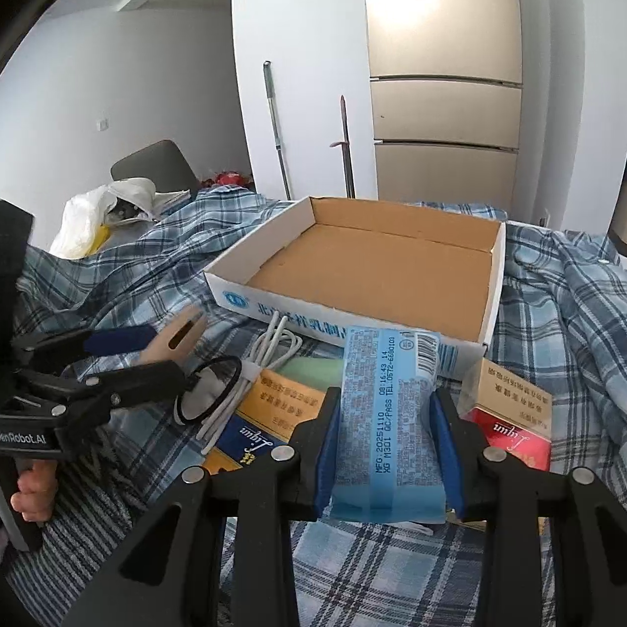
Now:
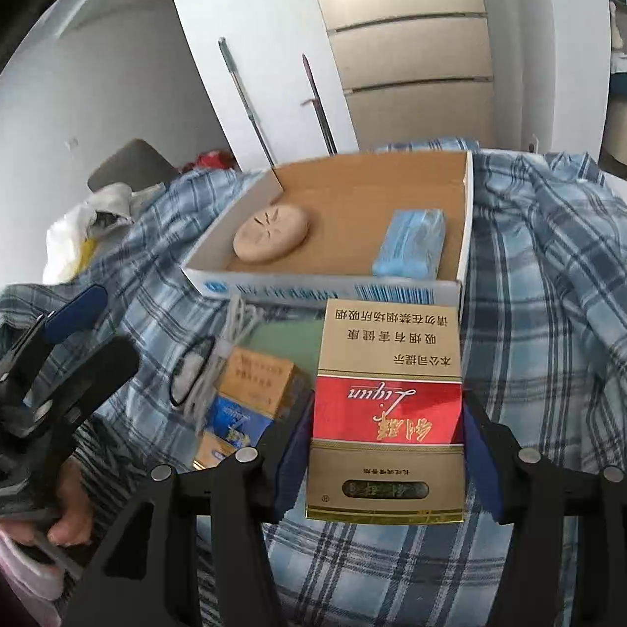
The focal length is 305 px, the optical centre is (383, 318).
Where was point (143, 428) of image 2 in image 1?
[136, 437]
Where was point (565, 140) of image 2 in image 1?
[575, 217]
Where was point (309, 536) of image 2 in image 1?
[322, 579]
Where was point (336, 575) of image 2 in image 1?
[348, 620]
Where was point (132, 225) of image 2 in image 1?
[152, 223]
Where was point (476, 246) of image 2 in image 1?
[504, 313]
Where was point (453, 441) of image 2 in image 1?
hidden
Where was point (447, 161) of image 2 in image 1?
[479, 228]
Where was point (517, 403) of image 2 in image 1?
hidden
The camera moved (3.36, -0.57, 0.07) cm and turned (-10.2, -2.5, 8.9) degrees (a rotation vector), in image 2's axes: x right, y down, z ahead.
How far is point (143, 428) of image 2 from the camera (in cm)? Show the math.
In image 1: (136, 437)
Lens distortion: too large to triangulate
Depth by eye: about 18.1 cm
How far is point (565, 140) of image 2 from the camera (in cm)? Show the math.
In image 1: (575, 217)
Lens distortion: too large to triangulate
Depth by eye: about 90.8 cm
